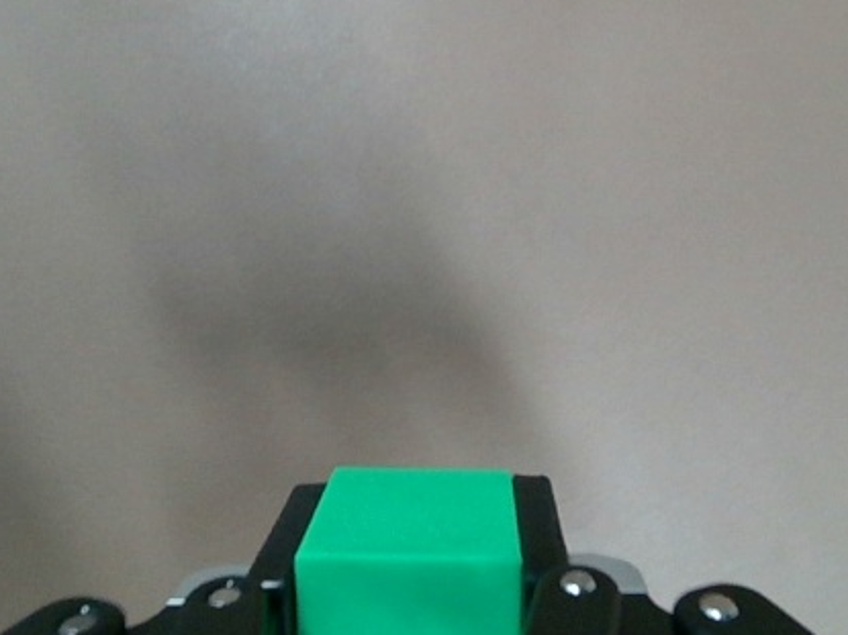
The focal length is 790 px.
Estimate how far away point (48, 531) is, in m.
0.285
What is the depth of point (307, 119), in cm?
31.6
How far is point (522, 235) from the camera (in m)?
0.303
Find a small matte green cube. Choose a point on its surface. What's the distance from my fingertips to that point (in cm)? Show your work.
Where the fingertips would meet: at (420, 521), depth ≈ 16.4 cm
Small matte green cube: at (411, 556), depth ≈ 11.9 cm
Forward = object depth - fingertip depth = 11.9 - 16.4 = -4.5 cm
Right of the fingertips ≈ 0.2 cm
Down from the fingertips ≈ -1.1 cm
Distance = √(forward² + right² + down²) = √((-4.5)² + 0.2² + (-1.1)²) = 4.6 cm
